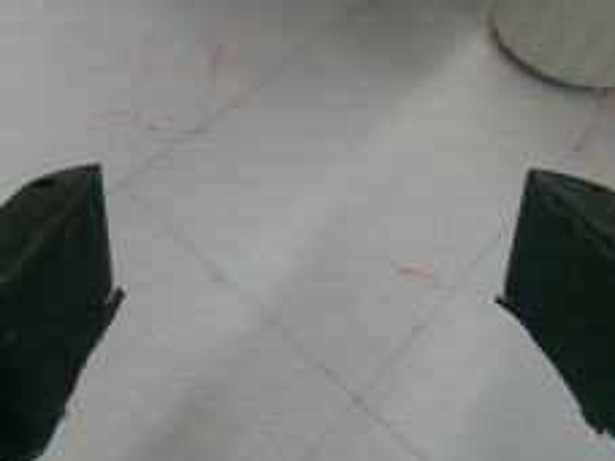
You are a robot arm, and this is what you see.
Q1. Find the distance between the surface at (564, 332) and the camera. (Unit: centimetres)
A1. Maybe 9.4 centimetres.

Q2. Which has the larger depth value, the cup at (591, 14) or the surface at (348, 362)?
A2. Farther: the cup at (591, 14)

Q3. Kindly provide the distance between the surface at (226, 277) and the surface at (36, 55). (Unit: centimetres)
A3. Just about 10.8 centimetres.

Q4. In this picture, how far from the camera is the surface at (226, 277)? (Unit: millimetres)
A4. Its depth is about 163 millimetres.

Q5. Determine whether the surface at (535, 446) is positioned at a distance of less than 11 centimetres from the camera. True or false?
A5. false

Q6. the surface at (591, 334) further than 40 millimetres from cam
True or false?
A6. true

